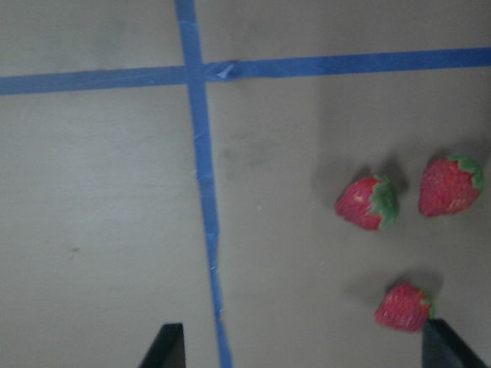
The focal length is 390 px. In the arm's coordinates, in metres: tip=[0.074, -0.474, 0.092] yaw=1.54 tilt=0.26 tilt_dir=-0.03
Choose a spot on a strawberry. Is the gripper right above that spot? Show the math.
Strawberry: pixel (452, 179)
Where the gripper would land: (290, 226)
Gap right in the picture ≈ 0.086 m
Gap up in the picture ≈ 0.040 m
Picture right, in the arm's axes = (cos(yaw), sin(yaw)) = (cos(1.54), sin(1.54)) = (0.031, 1.000)
Picture up, in the arm's axes = (-sin(yaw), cos(yaw)) = (-1.000, 0.031)
Move = gap right * picture right + gap up * picture up = 0.086 * (0.031, 1.000) + 0.040 * (-1.000, 0.031) = (-0.037, 0.087) m
Target = tip + move = (0.074, -0.474) + (-0.037, 0.087) = (0.037, -0.387) m
Distance to move = sqrt((-0.037)^2 + 0.087^2) = 0.095 m
Lined up (within 0.02 m)? 0.095 >= 0.02, so no
